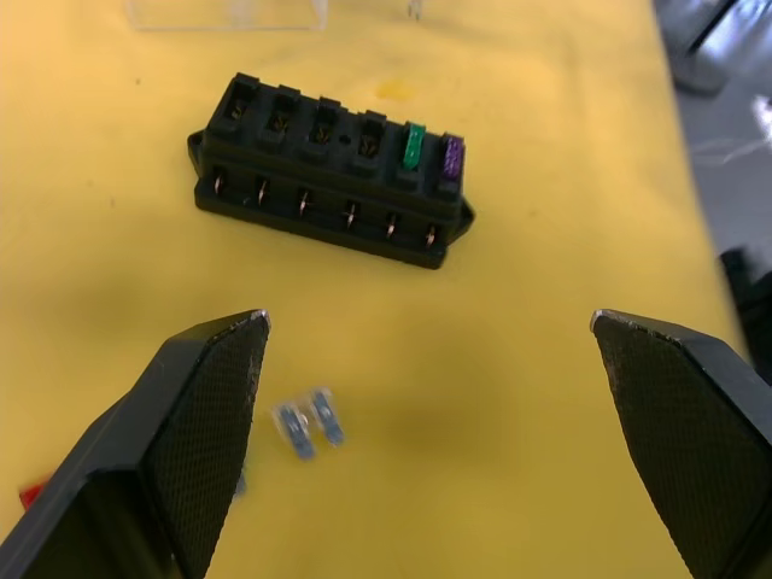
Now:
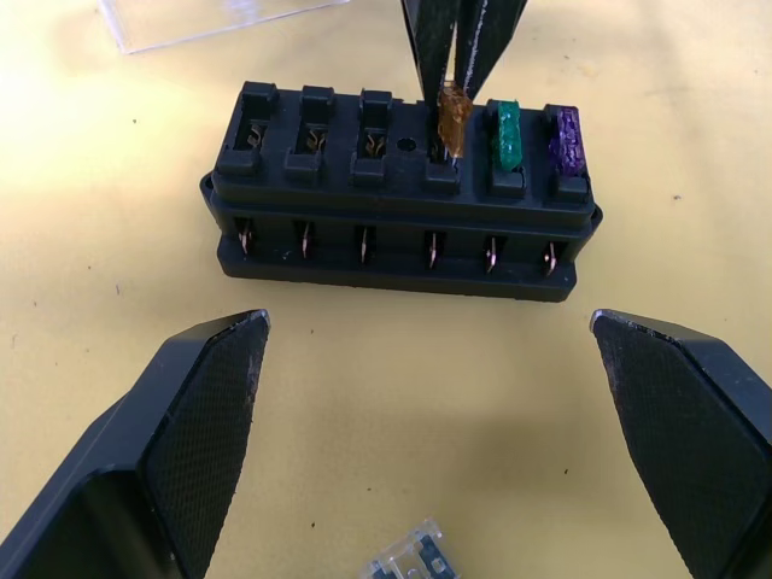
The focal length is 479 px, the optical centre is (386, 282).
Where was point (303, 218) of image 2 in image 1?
[263, 175]
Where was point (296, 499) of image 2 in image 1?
hidden
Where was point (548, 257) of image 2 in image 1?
[429, 235]
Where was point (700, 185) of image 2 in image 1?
[550, 211]
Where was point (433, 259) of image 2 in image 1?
[350, 222]
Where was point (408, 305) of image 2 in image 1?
[329, 253]
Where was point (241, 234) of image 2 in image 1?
[216, 179]
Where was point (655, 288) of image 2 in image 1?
[503, 271]
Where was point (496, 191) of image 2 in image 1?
[398, 181]
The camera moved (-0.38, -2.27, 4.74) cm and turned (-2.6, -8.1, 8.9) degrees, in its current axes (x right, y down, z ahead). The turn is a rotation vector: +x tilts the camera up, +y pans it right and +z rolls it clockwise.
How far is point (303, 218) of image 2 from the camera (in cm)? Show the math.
Same point in image 1: (263, 175)
Lens distortion: small
With the camera's turn undone = (263, 175) rotated by (2.6, 8.1, -8.9) degrees = (316, 170)
Disparity in y = 170 - 218 = -48 px
Pixels from centre = 170 - 282 = -112 px
Depth = (focal length * move down - pixels from centre * move ahead) / disparity = (479 * (-2.27) - (-112) * 4.74) / (-48) = (-1087.33 - (-530.88)) / (-48) = -556.45 / (-48) = 11.6 cm
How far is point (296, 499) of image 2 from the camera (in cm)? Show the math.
Same point in image 1: hidden, so can't triangulate
Estimated depth ~ 10.0 cm
